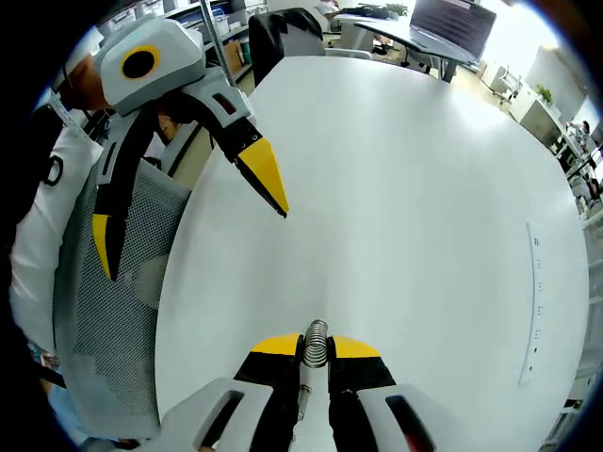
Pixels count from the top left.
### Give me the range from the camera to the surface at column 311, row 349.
97 millimeters

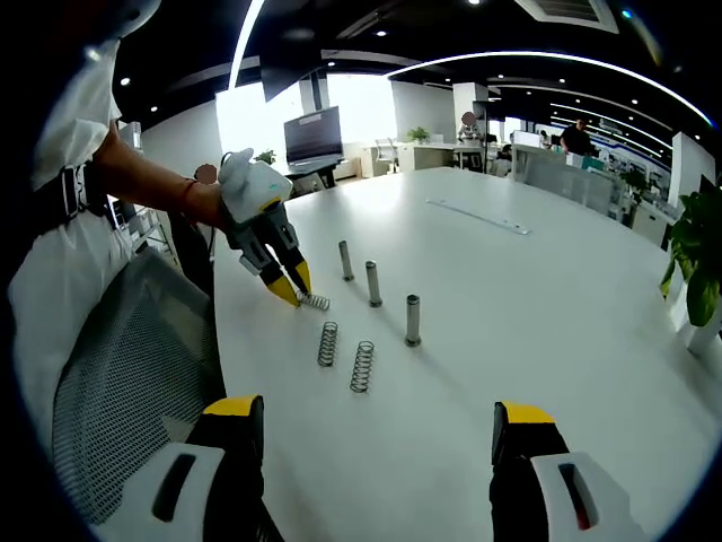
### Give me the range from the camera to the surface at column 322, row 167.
806 millimeters

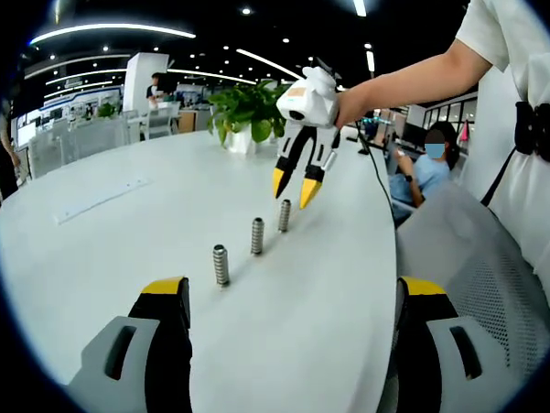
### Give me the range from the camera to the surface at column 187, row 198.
388 millimeters

